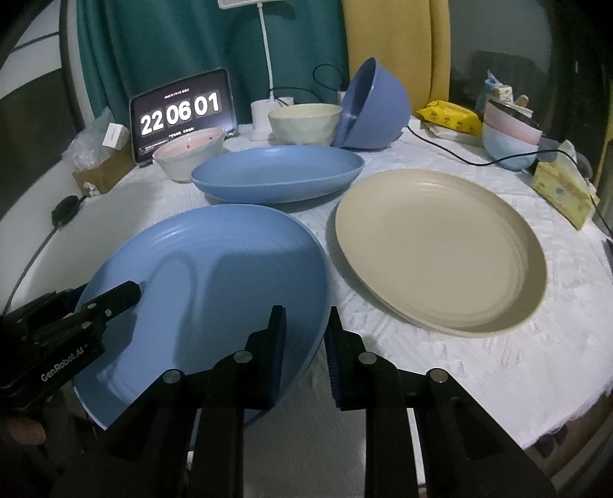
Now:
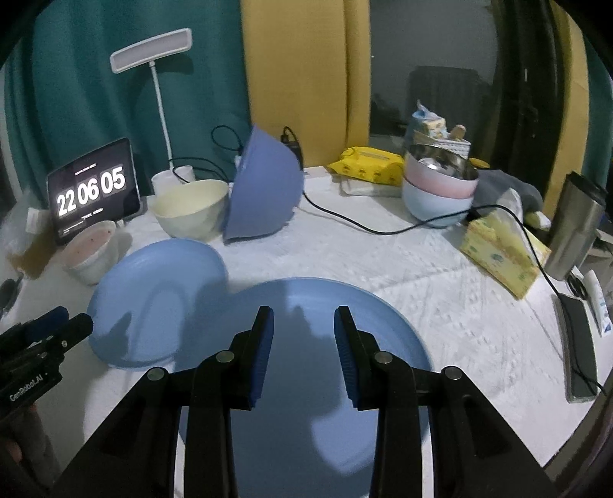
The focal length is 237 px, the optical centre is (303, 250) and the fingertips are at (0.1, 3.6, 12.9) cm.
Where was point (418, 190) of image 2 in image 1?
[497, 132]
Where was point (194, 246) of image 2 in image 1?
[317, 147]
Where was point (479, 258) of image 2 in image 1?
[546, 192]
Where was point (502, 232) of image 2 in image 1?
[563, 171]
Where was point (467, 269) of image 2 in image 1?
[538, 199]
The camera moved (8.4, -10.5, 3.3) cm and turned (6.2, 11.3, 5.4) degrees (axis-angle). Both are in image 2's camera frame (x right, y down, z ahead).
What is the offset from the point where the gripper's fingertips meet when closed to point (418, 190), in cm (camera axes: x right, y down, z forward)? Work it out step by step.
In image 1: (497, 132)
Lens distortion: too large to triangulate
Estimated depth ≈ 29.1 cm
Right of the camera ≈ 15.8 cm
Down from the camera ≈ -8.1 cm
Offset = (right, down, depth) - fingertips = (15.8, -8.1, 29.1) - (0.1, 3.6, 12.9) = (15.7, -11.7, 16.2) cm
If I closed now, would that point be between the fingertips? no
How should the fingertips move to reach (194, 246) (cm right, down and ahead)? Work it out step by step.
In image 1: (317, 147)
Lens distortion: too large to triangulate
Estimated depth ≈ 28.5 cm
Right of the camera ≈ -14.2 cm
Down from the camera ≈ -0.5 cm
Offset = (right, down, depth) - fingertips = (-14.2, -0.5, 28.5) - (0.1, 3.6, 12.9) = (-14.3, -4.1, 15.6) cm
If I closed now, would that point be between the fingertips? no
